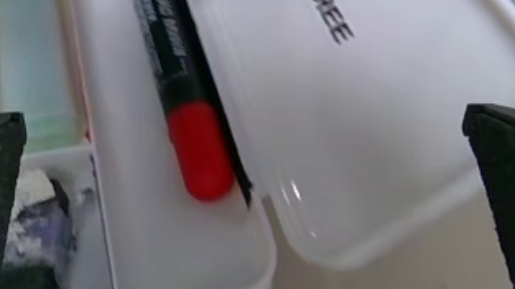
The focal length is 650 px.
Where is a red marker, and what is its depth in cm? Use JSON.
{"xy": [175, 71], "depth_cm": 23.9}
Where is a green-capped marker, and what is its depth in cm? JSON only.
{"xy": [28, 36], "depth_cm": 25.6}
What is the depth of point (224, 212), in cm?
22.2
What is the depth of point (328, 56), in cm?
20.8
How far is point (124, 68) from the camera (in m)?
0.27
